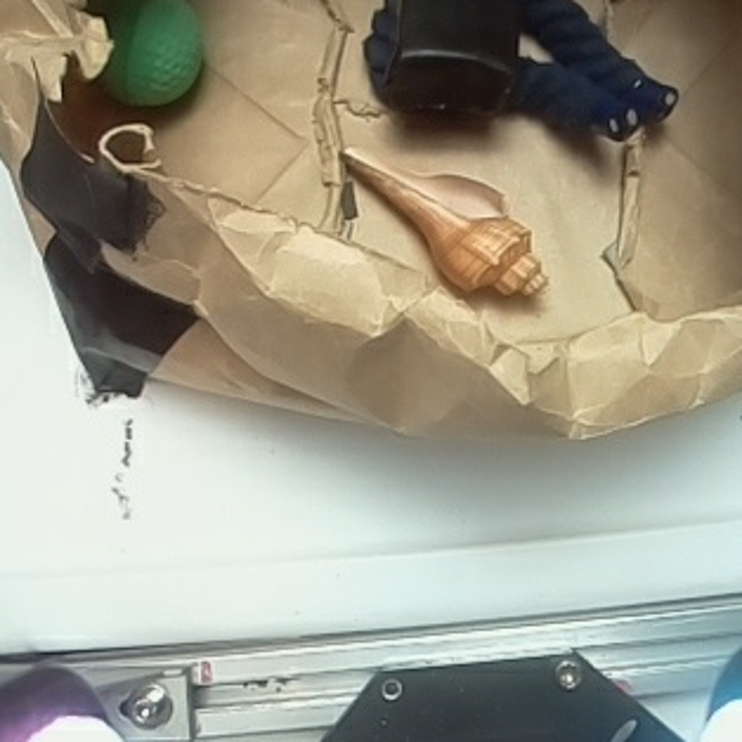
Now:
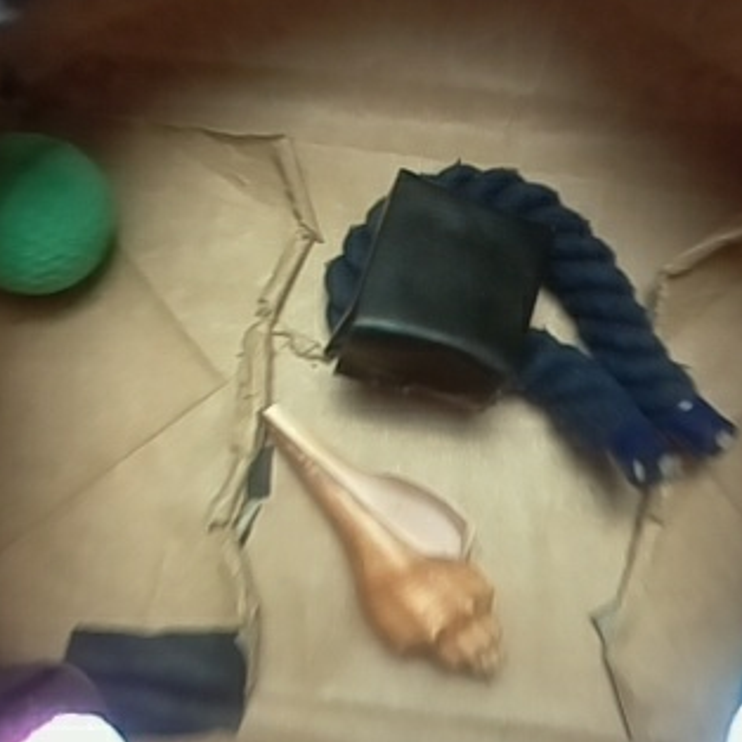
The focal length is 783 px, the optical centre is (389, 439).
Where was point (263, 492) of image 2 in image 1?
[353, 214]
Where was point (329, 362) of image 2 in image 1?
[379, 114]
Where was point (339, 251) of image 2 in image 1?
[369, 32]
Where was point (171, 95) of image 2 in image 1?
out of view
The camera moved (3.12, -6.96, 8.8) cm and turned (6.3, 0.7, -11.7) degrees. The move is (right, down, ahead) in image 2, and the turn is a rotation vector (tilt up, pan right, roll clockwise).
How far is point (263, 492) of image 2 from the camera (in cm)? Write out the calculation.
Same point in image 1: (353, 214)
Lens distortion: small
Without the rotation = (353, 214) rotated by (-6.3, -0.7, 11.7) degrees = (381, 301)
Parallax in y = 301 - 492 = -191 px
Pixels from centre = 301 - 439 = -138 px
Depth = (focal length × move down - pixels from centre × move ahead) / parallax = (783 × (-6.96) - (-138) × 8.8) / (-191) = (-5449.68 - (-1214.4)) / (-191) = -4235.28 / (-191) = 22.2 cm
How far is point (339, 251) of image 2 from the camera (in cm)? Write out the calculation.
Same point in image 1: (369, 32)
Lens distortion: too large to triangulate
Estimated depth ≈ 23.1 cm
